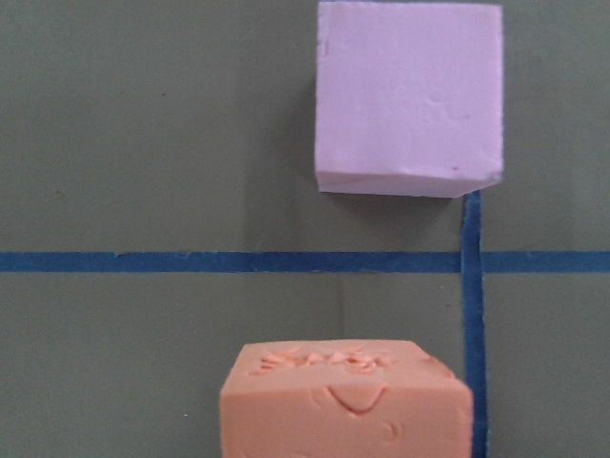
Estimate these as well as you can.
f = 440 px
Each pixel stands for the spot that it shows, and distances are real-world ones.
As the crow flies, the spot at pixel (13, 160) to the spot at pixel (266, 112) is 5 inches.
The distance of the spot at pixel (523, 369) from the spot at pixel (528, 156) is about 4 inches.
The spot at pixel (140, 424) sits 8 inches from the camera.
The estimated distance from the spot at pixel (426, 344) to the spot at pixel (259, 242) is 3 inches.
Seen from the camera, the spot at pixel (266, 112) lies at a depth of 8 inches.
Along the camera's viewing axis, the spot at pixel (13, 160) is 8 inches out.
